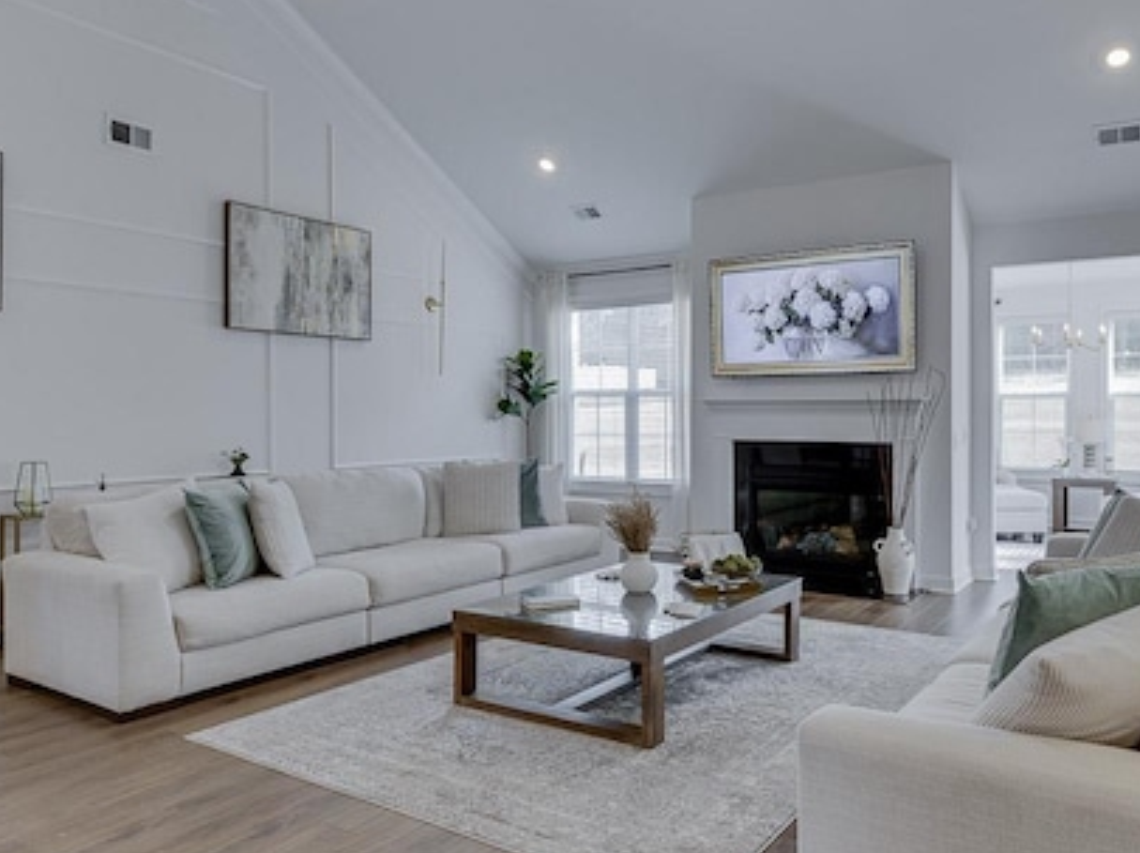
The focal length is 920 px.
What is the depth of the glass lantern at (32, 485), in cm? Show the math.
Edges: (32, 460), (32, 517)
Real span ≈ 29.7 cm
Span in pixels = 517 − 460 = 57 px
Distance = focal length × real span ÷ span in pixels = 920 × 29.7 ÷ 57 = 479.4 cm
